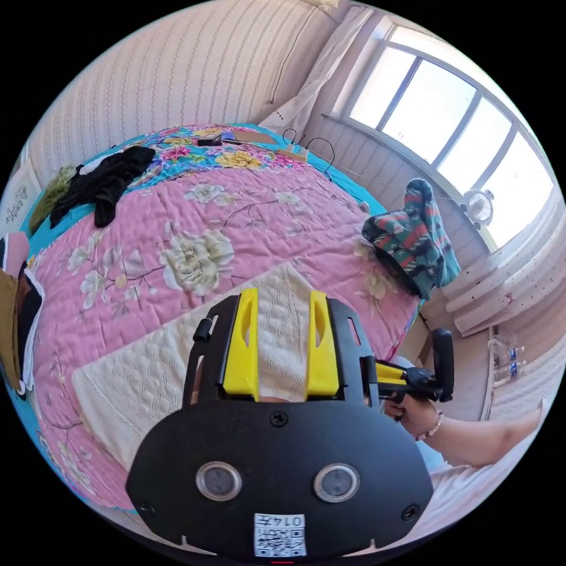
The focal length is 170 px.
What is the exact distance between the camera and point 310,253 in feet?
1.472

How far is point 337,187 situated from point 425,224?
0.563 metres

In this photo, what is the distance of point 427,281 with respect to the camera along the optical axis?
1.346 feet

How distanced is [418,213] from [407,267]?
16.6 cm

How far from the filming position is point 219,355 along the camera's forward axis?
0.071m

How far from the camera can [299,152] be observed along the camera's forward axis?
84.7 cm

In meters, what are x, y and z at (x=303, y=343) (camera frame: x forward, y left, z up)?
(0.320, -0.035, -0.109)

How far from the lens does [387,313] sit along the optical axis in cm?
42.7

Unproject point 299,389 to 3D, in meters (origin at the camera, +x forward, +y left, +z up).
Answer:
(0.262, -0.025, -0.178)

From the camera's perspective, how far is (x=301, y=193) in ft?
1.996

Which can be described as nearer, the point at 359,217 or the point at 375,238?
the point at 375,238

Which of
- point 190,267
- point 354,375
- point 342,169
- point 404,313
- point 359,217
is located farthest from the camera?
point 342,169

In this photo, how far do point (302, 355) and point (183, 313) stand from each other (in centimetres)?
24.3

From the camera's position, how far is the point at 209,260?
35.2cm

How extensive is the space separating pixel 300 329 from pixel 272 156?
985 mm

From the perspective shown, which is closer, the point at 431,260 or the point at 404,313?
the point at 431,260

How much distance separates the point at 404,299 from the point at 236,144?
120.8cm

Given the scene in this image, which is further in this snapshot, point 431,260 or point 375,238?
point 375,238

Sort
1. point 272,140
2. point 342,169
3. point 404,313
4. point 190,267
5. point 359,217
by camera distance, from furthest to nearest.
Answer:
point 342,169 → point 272,140 → point 359,217 → point 404,313 → point 190,267

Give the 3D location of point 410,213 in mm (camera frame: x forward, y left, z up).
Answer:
(370, -358, 216)

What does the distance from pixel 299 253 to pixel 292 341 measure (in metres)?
0.231

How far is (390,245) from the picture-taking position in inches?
18.16

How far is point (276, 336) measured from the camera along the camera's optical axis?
31.3 centimetres
